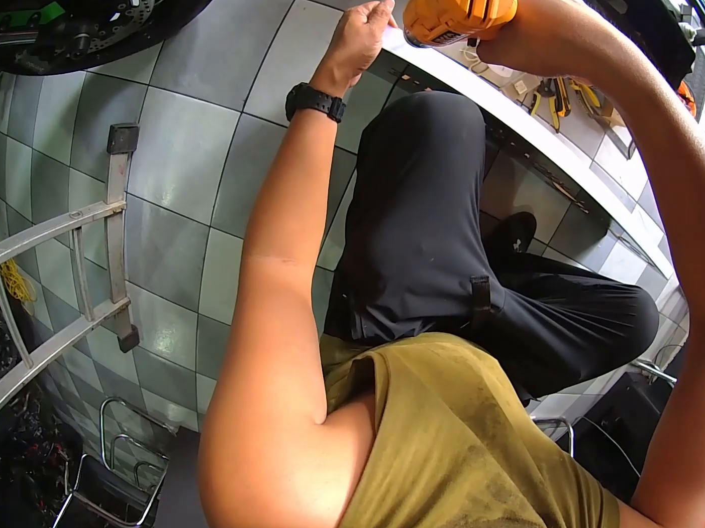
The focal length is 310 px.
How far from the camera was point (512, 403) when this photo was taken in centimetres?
29.1

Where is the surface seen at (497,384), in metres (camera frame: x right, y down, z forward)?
(0.163, 0.143, 0.312)

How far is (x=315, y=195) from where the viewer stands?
34.4 cm

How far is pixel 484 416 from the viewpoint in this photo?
0.726 ft

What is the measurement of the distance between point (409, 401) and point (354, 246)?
0.22m

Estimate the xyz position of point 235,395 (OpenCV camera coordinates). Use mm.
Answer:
(-82, 89, 187)

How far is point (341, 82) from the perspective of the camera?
0.31m

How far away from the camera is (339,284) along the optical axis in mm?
419

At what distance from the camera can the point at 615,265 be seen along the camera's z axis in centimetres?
82.7

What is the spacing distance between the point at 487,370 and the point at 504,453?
148 mm

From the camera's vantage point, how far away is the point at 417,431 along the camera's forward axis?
183 mm

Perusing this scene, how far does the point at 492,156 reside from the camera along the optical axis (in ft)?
2.18

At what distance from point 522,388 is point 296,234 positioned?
424 millimetres

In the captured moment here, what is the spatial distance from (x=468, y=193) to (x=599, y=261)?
0.86 metres

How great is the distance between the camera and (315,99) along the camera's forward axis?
12.07 inches

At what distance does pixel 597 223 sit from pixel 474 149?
754 mm

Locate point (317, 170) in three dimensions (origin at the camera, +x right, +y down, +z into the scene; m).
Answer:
(-0.041, -0.104, 0.336)
